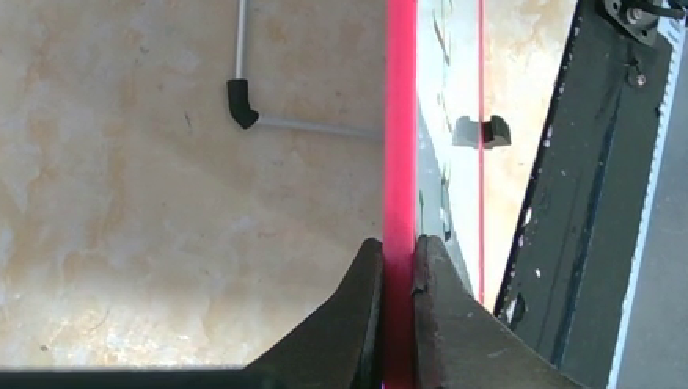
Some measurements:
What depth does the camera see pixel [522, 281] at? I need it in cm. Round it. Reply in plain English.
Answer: From the lens, pixel [522, 281] is about 46 centimeters away.
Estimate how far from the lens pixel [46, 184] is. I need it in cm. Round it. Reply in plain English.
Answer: The z-distance from the camera to pixel [46, 184] is 31 centimeters.
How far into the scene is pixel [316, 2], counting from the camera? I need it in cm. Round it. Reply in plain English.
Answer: Measured from the camera, pixel [316, 2] is 39 centimeters away.
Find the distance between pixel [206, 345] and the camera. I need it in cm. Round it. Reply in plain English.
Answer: The range from the camera to pixel [206, 345] is 34 centimeters.
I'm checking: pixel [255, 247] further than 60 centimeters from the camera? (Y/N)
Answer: N.
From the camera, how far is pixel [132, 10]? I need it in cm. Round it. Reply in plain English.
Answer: The distance between the lens and pixel [132, 10] is 34 centimeters.
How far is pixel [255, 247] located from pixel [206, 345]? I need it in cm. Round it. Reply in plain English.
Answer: The 3D distance between pixel [255, 247] and pixel [206, 345] comes to 5 centimeters.
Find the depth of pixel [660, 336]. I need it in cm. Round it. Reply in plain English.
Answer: The estimated depth of pixel [660, 336] from the camera is 53 centimeters.
